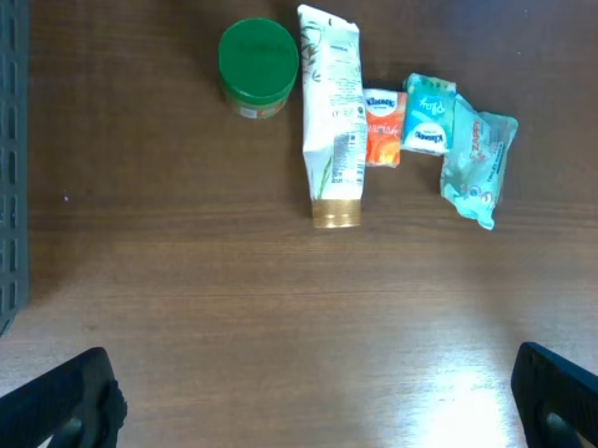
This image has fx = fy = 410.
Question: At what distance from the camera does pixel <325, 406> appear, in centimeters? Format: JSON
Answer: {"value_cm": 43}

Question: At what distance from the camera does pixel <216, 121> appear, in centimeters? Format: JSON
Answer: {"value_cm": 41}

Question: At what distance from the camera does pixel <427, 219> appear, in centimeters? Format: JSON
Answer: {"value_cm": 44}

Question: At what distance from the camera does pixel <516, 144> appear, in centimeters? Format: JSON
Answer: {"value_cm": 45}

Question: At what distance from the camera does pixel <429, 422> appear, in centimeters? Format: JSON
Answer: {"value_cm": 45}

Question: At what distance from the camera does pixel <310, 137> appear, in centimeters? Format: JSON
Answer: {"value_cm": 39}

